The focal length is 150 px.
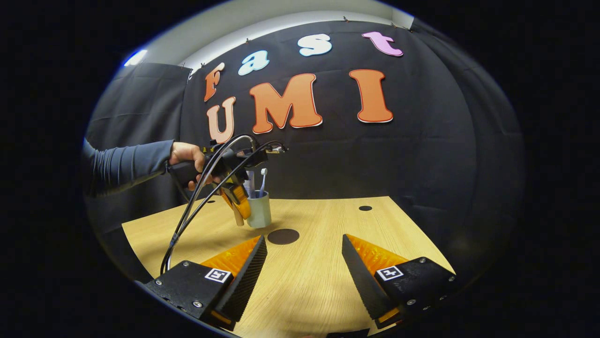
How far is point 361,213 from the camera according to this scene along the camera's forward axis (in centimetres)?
49.9

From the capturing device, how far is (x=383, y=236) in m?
0.318

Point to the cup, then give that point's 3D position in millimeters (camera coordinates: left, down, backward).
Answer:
[259,211], at (115, 113, -375)

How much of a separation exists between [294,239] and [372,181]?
45.4 centimetres

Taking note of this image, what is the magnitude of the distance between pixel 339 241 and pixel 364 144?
0.453m

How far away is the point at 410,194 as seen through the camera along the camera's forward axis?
22.82 inches

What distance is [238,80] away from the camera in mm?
666

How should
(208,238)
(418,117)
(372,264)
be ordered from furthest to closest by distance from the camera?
(418,117) > (208,238) > (372,264)

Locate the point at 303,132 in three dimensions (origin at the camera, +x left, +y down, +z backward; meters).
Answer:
(-0.004, -0.209, -0.656)

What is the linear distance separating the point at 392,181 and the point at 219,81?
121.9cm

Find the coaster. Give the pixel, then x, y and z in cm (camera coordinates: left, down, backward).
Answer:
[282, 236], at (5.7, 20.0, -39.0)

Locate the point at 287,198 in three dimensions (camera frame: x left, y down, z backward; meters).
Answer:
(0.081, 0.149, -0.778)

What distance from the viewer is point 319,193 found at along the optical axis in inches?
28.44

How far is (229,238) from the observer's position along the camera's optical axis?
366 millimetres

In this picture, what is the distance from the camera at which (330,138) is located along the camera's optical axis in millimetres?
632

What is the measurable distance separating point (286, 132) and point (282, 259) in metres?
0.588

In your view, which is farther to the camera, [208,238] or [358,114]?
[358,114]

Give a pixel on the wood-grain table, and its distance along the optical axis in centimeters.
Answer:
(318, 272), 22.9 centimeters

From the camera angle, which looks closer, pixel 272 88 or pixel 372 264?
pixel 372 264

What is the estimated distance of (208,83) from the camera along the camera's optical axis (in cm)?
73.2
